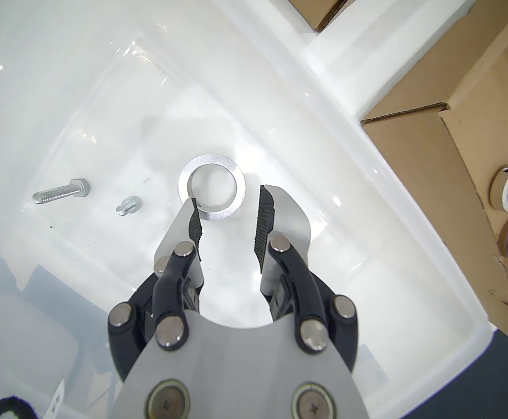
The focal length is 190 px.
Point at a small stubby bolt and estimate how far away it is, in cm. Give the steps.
Location: (129, 206)
Edge pixels: (116, 208), (142, 202)
Span in the image = sqrt((142 - 116)**2 + (208 - 202)**2) = 27 px
True span ~ 2.1 cm
Depth = focal length * true span / span in the image = 190 * 2.1 / 27 = 14.8 cm
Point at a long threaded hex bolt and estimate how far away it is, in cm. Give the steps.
Location: (62, 191)
Edge pixels: (32, 195), (89, 186)
Span in the image = sqrt((89 - 32)**2 + (195 - 186)**2) = 58 px
True span ~ 3.9 cm
Depth = focal length * true span / span in the image = 190 * 3.9 / 58 = 12.8 cm
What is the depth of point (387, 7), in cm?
13.0
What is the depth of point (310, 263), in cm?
18.2
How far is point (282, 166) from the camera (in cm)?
15.6
